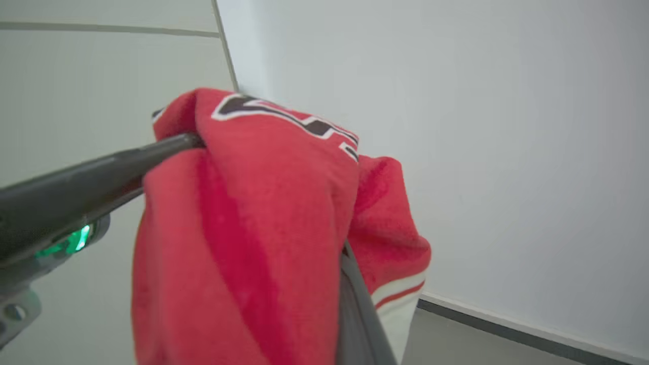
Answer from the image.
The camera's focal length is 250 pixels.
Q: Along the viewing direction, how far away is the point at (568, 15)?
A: Roughly 0.354 metres
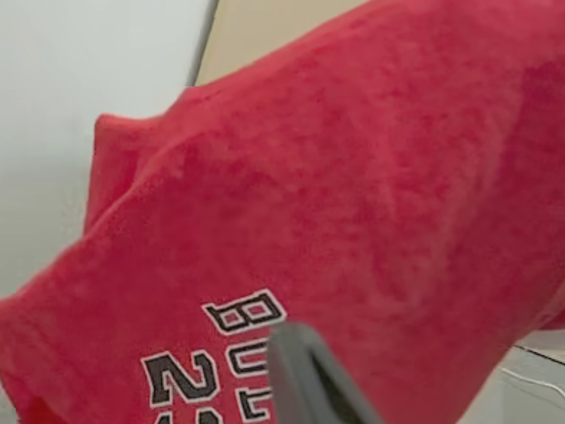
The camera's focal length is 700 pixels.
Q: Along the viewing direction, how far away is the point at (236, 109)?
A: Roughly 0.198 metres
